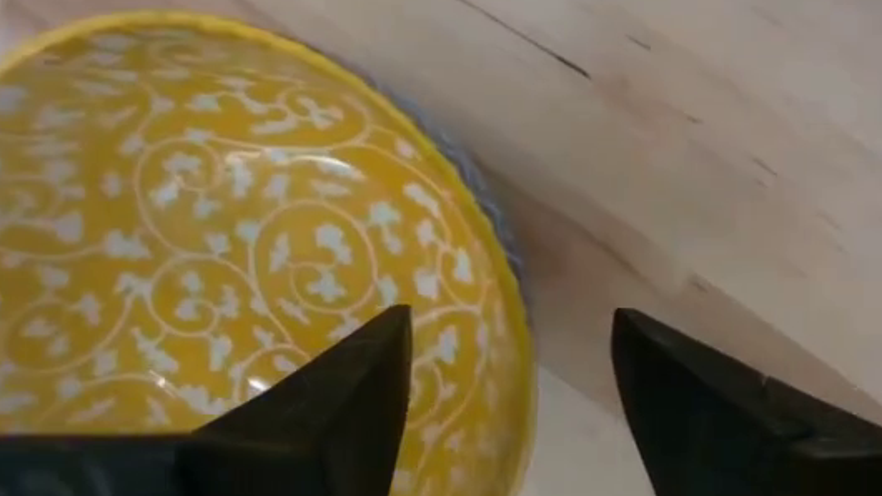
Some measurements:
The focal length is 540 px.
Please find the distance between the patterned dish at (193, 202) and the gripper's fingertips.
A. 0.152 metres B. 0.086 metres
B.
